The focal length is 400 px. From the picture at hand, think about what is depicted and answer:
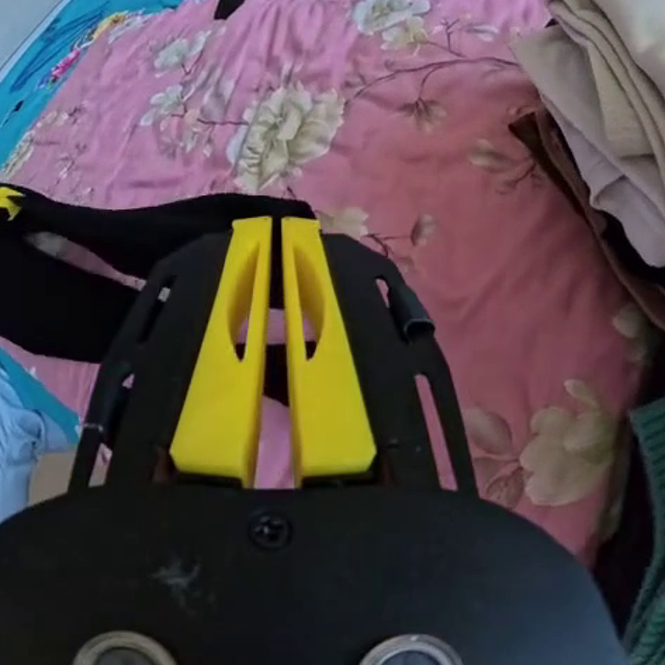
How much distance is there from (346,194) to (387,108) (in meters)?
0.13

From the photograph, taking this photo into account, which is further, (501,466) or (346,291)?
(501,466)

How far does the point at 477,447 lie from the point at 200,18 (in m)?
0.84

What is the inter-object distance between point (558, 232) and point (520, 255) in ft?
0.15

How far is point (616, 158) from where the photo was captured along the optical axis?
0.708ft

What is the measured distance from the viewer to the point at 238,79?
1.660ft

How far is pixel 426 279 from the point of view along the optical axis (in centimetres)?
35.1

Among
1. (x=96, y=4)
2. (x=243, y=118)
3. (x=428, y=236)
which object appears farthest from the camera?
(x=96, y=4)

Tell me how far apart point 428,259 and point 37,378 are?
1.796 ft

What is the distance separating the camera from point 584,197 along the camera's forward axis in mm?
315

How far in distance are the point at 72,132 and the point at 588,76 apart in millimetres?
844

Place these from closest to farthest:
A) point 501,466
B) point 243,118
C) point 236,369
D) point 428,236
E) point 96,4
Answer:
1. point 236,369
2. point 501,466
3. point 428,236
4. point 243,118
5. point 96,4

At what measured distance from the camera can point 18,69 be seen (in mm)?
850

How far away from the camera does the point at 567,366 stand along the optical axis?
30.5 cm

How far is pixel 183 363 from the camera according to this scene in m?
0.08

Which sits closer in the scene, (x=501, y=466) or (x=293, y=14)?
(x=501, y=466)

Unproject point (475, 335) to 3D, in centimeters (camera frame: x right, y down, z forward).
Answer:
(12.1, 0.6, 33.1)

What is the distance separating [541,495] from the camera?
0.943 feet

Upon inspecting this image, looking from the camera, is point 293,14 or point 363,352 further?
point 293,14

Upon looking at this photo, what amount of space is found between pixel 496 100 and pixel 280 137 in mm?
269

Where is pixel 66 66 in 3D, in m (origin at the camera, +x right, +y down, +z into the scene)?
(-0.737, -0.702, 0.754)

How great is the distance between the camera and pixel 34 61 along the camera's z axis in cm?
84.7

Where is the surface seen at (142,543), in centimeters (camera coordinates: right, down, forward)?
(-2.4, 3.1, 4.9)
